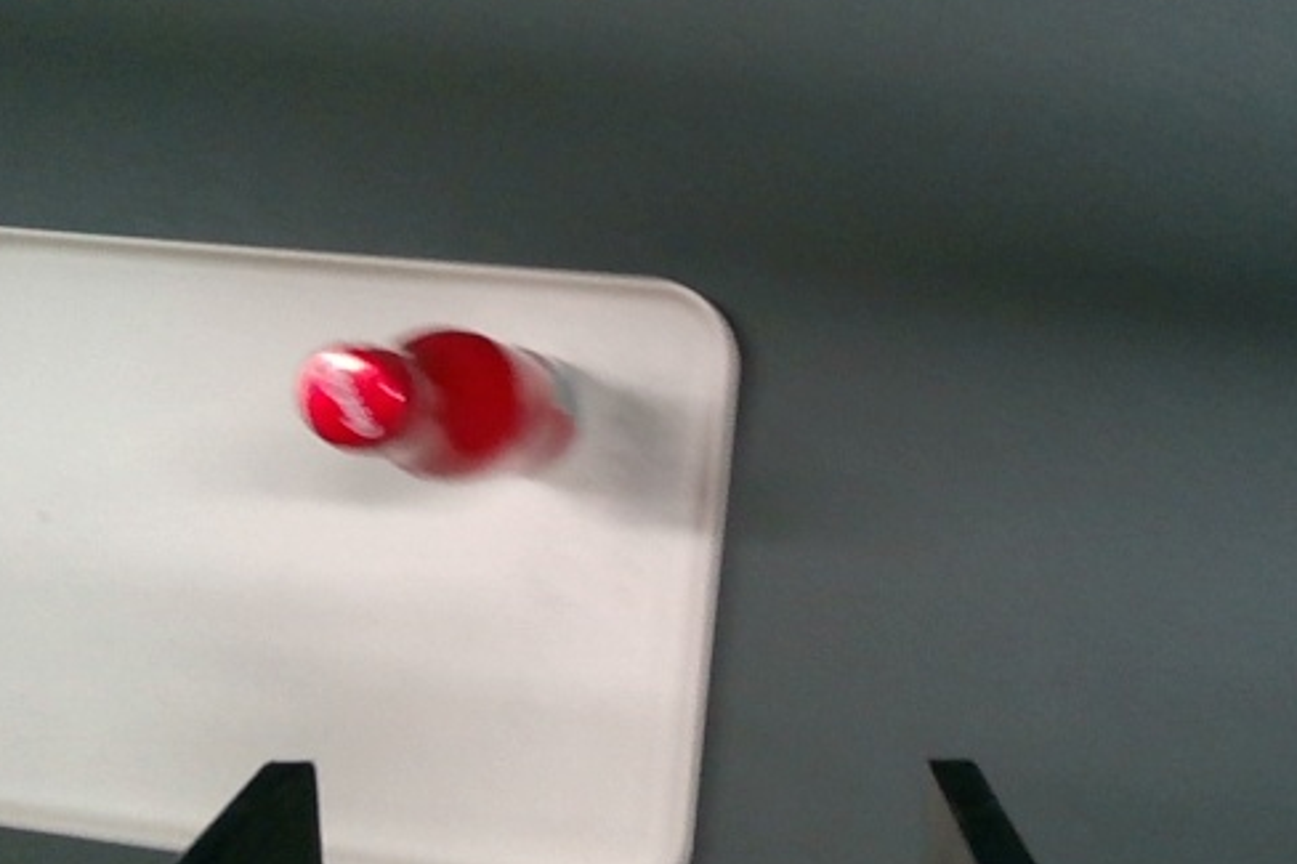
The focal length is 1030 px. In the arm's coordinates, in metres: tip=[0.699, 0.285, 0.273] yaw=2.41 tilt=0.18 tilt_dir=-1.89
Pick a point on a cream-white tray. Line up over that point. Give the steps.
Cream-white tray: pixel (211, 615)
Spot straight below the gripper: (704, 575)
Error right in the picture ~ -0.219 m
Error up in the picture ~ -0.015 m
Picture right, in the arm's axes = (cos(yaw), sin(yaw)) = (cos(2.41), sin(2.41)) = (-0.744, 0.668)
Picture up, in the arm's axes = (-sin(yaw), cos(yaw)) = (-0.668, -0.744)
Move = error right * picture right + error up * picture up = -0.219 * (-0.744, 0.668) + (-0.015) * (-0.668, -0.744) = (0.173, -0.135) m
Goal = tip + move = (0.699, 0.285) + (0.173, -0.135) = (0.872, 0.150) m
Length of the move = sqrt(0.173**2 + (-0.135)**2) = 0.219 m
Already lined up (within 0.02 m)? 0.219 >= 0.02, so no
